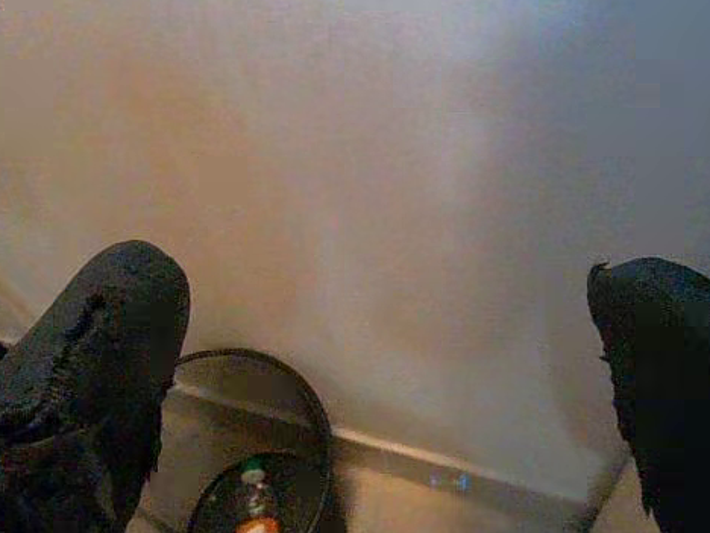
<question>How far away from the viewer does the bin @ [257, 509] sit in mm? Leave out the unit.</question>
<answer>850</answer>
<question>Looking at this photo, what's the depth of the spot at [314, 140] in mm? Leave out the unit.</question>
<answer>433</answer>
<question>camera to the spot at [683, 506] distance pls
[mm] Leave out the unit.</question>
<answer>80</answer>
